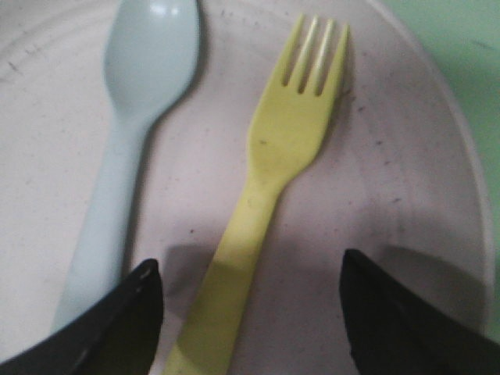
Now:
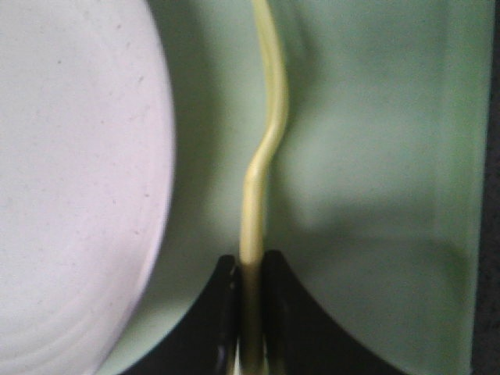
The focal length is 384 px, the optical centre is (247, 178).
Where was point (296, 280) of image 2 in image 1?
on the gripper
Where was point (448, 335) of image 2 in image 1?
out of view
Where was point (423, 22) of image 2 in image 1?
out of view
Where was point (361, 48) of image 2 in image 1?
out of view
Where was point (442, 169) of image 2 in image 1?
out of view
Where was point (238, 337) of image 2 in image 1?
on the gripper
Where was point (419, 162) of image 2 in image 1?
out of view
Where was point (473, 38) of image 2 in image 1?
out of view
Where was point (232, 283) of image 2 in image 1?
on the gripper
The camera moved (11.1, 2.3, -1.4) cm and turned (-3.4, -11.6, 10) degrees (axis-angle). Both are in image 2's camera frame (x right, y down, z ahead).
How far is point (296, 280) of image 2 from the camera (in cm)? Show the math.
Same point in image 1: it moves with the camera, so can't triangulate
Depth by eye ≈ 9.6 cm
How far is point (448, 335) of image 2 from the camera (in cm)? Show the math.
Same point in image 1: out of view, so can't triangulate
Depth by eye ≈ 11.2 cm
